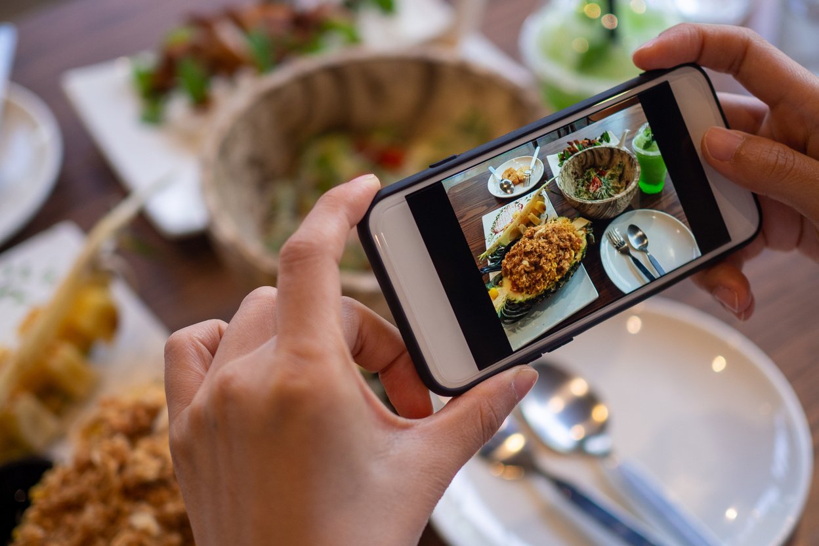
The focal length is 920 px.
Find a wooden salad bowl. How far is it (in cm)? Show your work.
Location: (333, 107)
Endpoints: (205, 201), (476, 65)
Apparent size = sqrt((476 - 205)^2 + (201 - 65)^2) = 303 px
Actual size ≈ 18.4 cm
Depth = focal length * actual size / apparent size = 920 * 18.4 / 303 = 55.9 cm
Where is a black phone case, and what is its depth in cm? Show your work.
Location: (476, 155)
Endpoints: (394, 312), (715, 96)
Apparent size = sqrt((715 - 394)^2 + (312 - 96)^2) = 387 px
Actual size ≈ 14.3 cm
Depth = focal length * actual size / apparent size = 920 * 14.3 / 387 = 34.0 cm
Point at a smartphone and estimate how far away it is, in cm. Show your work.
Location: (554, 228)
Endpoints: (390, 310), (725, 123)
Apparent size = sqrt((725 - 390)^2 + (310 - 123)^2) = 384 px
Actual size ≈ 14.6 cm
Depth = focal length * actual size / apparent size = 920 * 14.6 / 384 = 35.0 cm
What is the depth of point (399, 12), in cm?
70.6
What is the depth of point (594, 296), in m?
0.357
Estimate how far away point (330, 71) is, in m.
0.564
